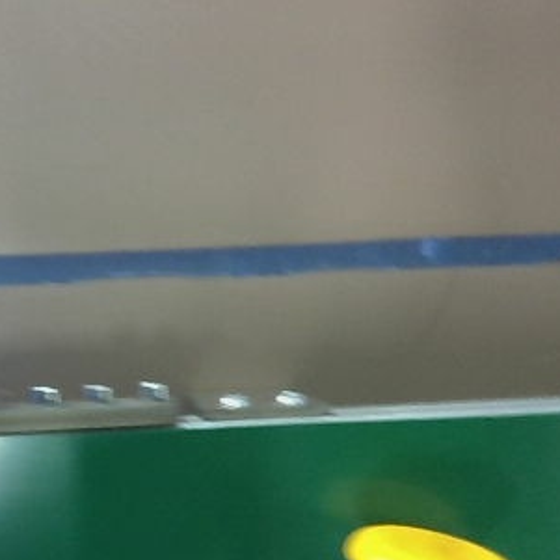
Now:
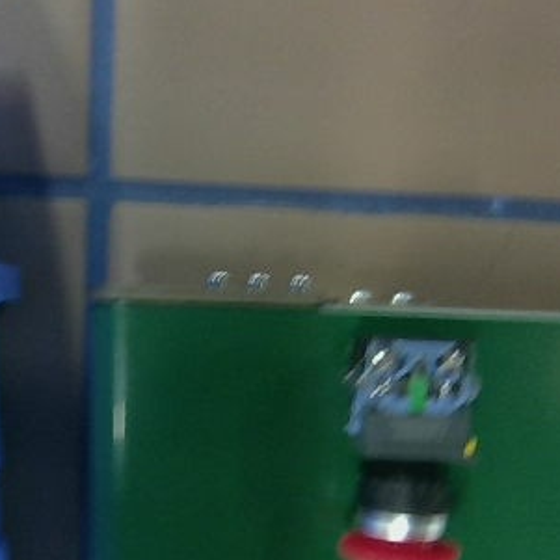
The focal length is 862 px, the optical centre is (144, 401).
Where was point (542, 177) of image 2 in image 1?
[484, 210]
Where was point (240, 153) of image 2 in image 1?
[98, 213]
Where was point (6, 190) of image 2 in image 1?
out of view
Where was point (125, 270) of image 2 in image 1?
out of view
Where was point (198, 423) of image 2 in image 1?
out of view
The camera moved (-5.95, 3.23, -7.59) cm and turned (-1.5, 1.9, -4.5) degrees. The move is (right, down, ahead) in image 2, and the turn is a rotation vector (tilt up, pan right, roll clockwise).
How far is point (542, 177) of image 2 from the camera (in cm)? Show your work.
Same point in image 1: (484, 210)
Lens distortion: small
With the camera's turn undone = (484, 210) rotated by (1.5, -1.9, 4.5) degrees = (468, 215)
Parallax in x = 468 − 542 = -74 px
Pixels from centre = 468 − 144 = 324 px
Depth = (focal length × move right − pixels from centre × move ahead) ÷ parallax = (862 × (-5.95) − 324 × (-7.59)) ÷ (-74) = (-5128.9 − (-2459.16)) ÷ (-74) = -2669.74 ÷ (-74) = 36.1 cm
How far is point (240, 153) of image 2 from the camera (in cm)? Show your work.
Same point in image 1: (98, 213)
Lens distortion: small
With the camera's turn undone = (98, 213) rotated by (1.5, -1.9, 4.5) degrees = (85, 185)
Parallax in x = 85 − 240 = -155 px
Pixels from centre = 85 − 144 = -59 px
Depth = (focal length × move right − pixels from centre × move ahead) ÷ parallax = (862 × (-5.95) − (-59) × (-7.59)) ÷ (-155) = (-5128.9 − 447.81) ÷ (-155) = -5576.71 ÷ (-155) = 36.0 cm
